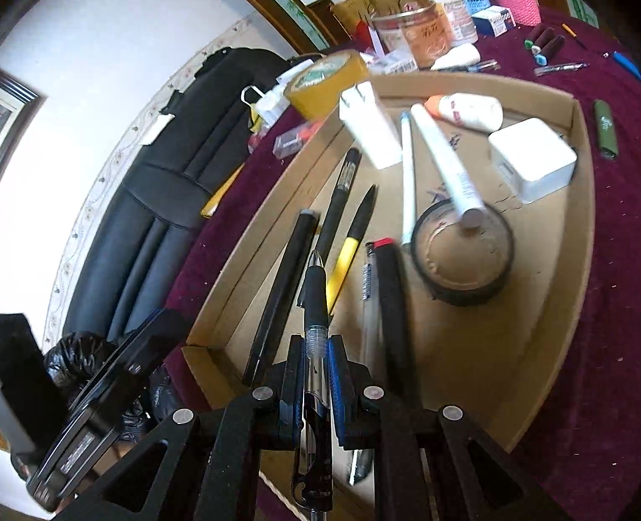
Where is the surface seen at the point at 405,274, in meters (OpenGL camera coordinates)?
(0.050, -0.008, -0.147)

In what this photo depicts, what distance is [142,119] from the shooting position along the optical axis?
0.901 meters

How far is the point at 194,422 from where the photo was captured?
2.36 inches

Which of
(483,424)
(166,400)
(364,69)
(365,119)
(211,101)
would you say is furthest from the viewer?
(211,101)

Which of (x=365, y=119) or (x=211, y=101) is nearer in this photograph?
(x=365, y=119)

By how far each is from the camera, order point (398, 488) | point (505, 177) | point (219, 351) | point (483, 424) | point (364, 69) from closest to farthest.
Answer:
point (398, 488)
point (483, 424)
point (505, 177)
point (219, 351)
point (364, 69)

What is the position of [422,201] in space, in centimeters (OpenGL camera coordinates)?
(6.8, 3.9, -16.0)

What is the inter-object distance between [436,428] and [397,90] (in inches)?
9.91

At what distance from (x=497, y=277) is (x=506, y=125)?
134mm

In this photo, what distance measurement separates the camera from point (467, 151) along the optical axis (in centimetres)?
15.4

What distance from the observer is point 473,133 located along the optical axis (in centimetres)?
15.6

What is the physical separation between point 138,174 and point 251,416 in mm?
1129

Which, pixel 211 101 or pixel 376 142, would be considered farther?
pixel 211 101

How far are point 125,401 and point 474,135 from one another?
10.71 inches

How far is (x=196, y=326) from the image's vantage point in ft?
0.618

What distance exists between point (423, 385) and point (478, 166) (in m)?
0.145

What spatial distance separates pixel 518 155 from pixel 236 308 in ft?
0.772

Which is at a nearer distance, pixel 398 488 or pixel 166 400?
pixel 398 488

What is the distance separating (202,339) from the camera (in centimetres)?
19.4

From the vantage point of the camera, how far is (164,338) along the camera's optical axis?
109 mm

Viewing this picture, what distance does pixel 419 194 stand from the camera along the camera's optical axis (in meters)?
0.164

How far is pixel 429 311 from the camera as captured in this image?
13.0 centimetres

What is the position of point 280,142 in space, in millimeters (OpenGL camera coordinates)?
(-46, 142, -284)
